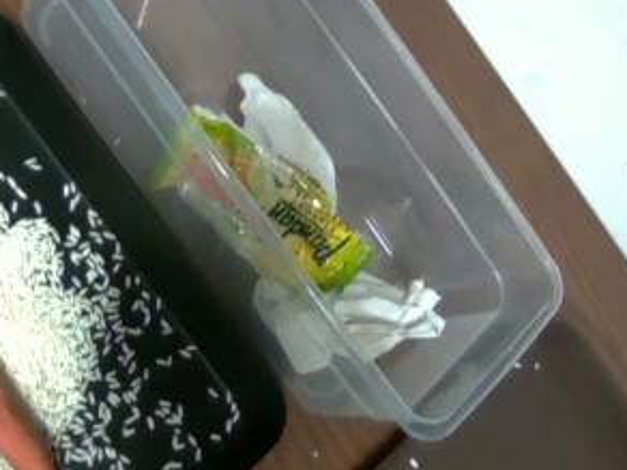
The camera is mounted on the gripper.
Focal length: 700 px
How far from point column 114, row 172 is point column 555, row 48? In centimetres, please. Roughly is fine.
Roughly 33 cm in a straight line.
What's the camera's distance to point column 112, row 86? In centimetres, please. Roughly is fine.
Estimated at 33 cm.
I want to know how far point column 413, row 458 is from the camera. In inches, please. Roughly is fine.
Around 17 in.
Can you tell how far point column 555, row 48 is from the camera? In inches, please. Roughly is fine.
That's 21 in.
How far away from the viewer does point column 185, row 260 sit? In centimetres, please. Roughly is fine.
The camera is 36 cm from point column 185, row 260.
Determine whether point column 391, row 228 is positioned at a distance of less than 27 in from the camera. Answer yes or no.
yes
